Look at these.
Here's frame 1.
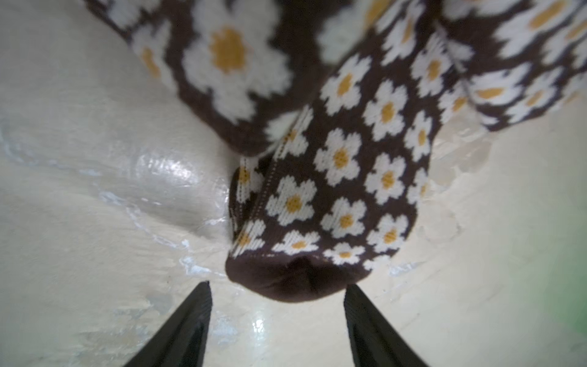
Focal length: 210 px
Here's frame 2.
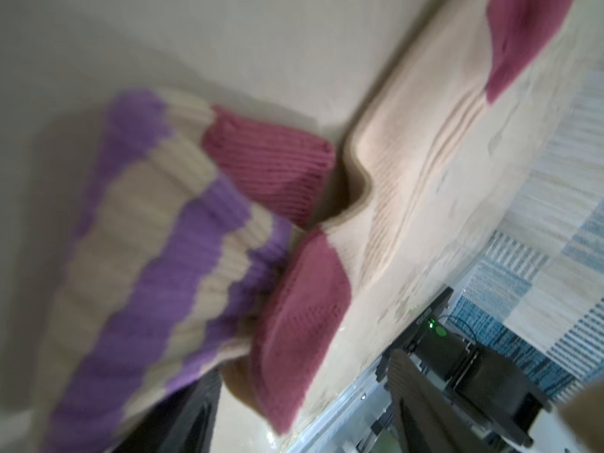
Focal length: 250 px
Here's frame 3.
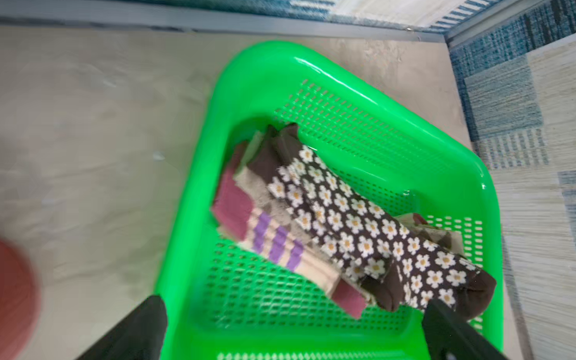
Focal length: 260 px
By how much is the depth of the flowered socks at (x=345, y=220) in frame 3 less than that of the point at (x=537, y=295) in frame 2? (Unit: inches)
11.1 in.
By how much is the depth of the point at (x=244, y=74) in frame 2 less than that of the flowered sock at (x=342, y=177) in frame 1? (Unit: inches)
1.2 in.
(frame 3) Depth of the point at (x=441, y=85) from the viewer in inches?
18.0 in.
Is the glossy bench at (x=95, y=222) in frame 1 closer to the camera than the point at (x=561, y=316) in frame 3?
Yes.
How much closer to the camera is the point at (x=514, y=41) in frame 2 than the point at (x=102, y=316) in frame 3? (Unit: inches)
4.2 in.
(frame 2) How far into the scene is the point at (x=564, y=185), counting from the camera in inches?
17.7 in.
